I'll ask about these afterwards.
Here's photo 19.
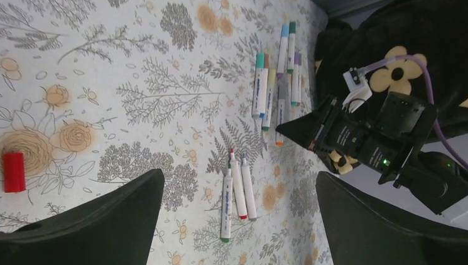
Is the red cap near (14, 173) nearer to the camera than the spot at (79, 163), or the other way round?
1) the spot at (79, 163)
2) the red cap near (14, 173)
2

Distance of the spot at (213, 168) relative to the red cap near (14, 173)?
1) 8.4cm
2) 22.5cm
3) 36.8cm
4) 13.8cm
2

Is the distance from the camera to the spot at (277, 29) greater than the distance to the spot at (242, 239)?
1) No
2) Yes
2

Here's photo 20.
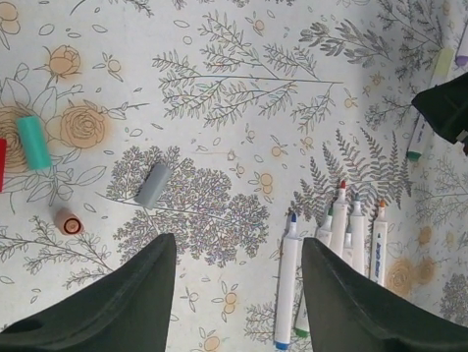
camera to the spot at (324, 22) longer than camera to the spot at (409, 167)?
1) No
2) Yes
1

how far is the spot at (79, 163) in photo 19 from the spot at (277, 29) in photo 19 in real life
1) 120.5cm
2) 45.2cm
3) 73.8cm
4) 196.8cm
2

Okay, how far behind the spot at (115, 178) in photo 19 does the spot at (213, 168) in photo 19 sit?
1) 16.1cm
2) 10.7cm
2

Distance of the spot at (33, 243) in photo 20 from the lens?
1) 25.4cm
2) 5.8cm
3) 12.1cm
1

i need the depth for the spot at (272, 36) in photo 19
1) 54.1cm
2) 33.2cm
1

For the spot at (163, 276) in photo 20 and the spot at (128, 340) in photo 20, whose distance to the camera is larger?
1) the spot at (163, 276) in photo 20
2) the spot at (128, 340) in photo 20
1

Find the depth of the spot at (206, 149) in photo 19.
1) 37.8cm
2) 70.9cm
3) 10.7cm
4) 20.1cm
1

